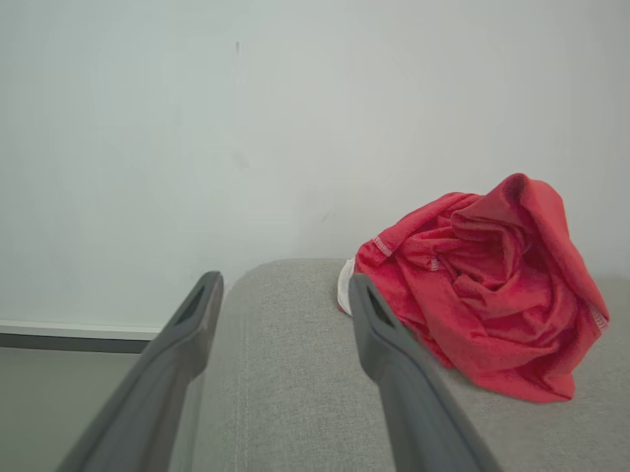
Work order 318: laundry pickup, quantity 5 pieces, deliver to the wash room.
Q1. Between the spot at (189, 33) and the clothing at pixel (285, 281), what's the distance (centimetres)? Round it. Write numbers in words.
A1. thirty-six centimetres

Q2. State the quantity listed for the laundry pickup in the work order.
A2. 5 pieces

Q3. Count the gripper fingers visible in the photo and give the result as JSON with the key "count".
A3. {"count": 2}

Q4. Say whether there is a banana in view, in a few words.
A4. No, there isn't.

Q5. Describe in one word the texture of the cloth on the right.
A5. Wrinkled

